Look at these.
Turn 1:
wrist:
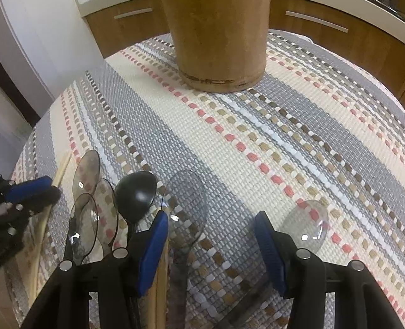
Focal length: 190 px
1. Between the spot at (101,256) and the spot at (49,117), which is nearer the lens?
The spot at (101,256).
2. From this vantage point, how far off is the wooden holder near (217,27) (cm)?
Approximately 12.3 cm.
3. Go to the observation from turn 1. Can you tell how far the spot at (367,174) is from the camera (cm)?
Approximately 12.6 cm.
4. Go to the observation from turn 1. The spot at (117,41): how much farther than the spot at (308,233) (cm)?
Approximately 40.2 cm.
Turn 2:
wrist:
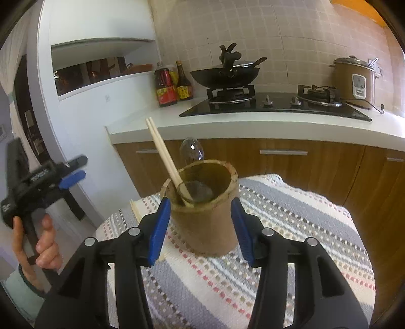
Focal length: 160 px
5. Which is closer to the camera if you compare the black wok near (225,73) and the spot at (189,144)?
The spot at (189,144).
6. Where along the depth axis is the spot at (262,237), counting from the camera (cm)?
Approximately 7.1 cm.
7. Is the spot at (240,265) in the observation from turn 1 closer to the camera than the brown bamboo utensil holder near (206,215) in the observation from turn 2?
Yes.
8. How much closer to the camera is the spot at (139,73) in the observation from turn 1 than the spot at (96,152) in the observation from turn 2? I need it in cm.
34.0 cm.
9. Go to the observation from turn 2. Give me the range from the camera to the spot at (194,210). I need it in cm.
Approximately 15.0 cm.
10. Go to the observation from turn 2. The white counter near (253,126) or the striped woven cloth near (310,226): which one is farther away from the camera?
The white counter.
